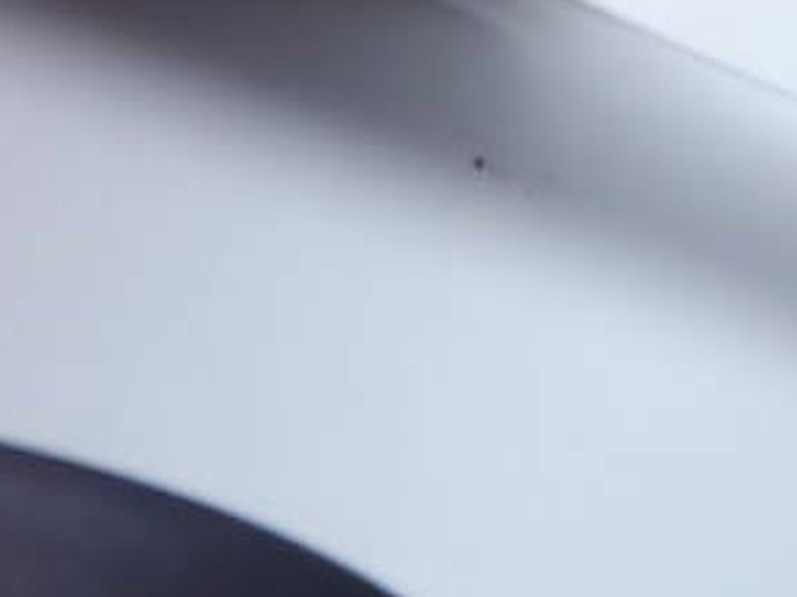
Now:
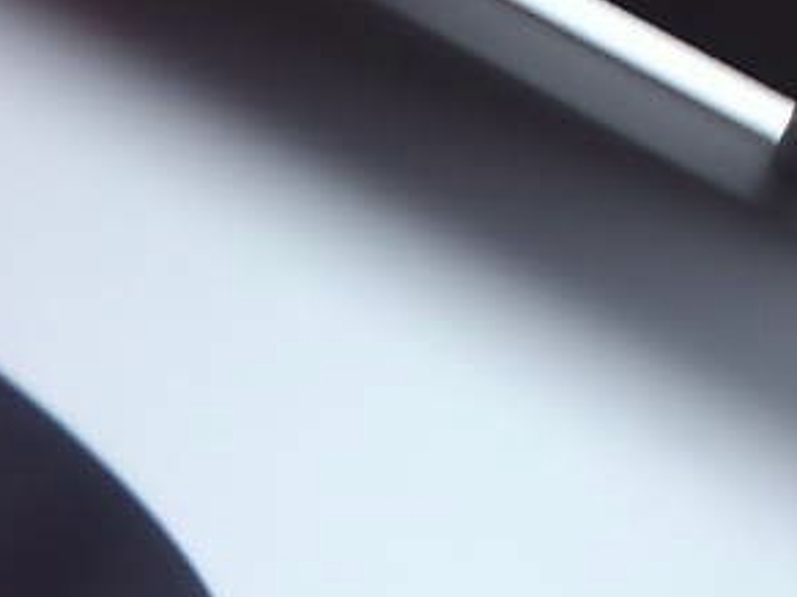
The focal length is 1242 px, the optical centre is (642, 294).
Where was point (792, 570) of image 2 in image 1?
[304, 221]
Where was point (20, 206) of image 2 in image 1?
out of view
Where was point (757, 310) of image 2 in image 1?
[251, 10]
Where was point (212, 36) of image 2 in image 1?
out of view
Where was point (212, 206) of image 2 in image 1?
out of view
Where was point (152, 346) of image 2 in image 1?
out of view
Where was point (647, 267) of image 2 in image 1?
out of view
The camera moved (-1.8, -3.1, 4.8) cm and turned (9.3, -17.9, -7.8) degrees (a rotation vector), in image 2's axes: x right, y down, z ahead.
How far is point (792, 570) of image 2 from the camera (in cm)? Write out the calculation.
Same point in image 1: (304, 221)
Lens distortion: small
Corrected for the turn = (304, 221) rotated by (-9.3, 17.9, 7.8) degrees = (698, 405)
Disparity in y = 405 - 570 = -165 px
Pixels from centre = 405 - 294 = 111 px
Depth = (focal length * move down - pixels from centre * move ahead) / disparity = (1242 * (-3.1) - 111 * 4.8) / (-165) = (-3850.2 - 532.8) / (-165) = -4383 / (-165) = 26.6 cm
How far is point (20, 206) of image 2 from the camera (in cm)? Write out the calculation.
Same point in image 1: out of view, so can't triangulate
Estimated depth ~ 27.8 cm
